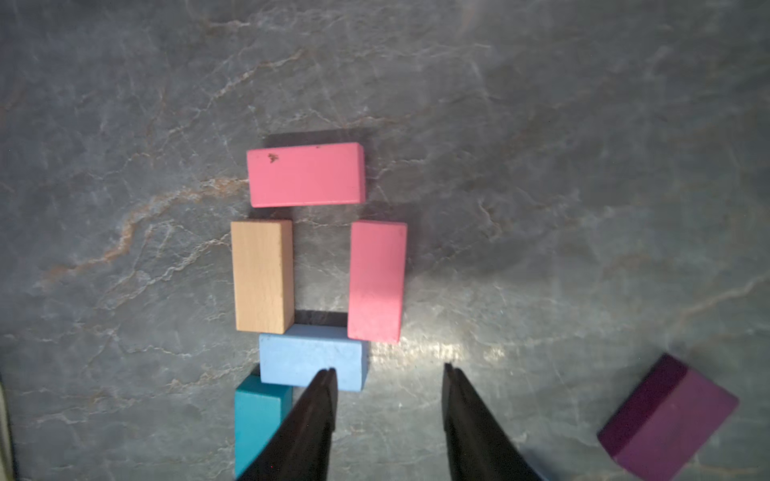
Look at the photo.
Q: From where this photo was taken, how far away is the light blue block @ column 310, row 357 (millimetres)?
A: 153 mm.
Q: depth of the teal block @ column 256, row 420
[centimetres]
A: 16.2 cm.
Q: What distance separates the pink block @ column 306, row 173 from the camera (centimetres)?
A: 14.1 cm.
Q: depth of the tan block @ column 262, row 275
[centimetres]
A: 15.1 cm.
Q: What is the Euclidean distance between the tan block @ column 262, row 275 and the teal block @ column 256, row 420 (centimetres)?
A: 8.4 cm.
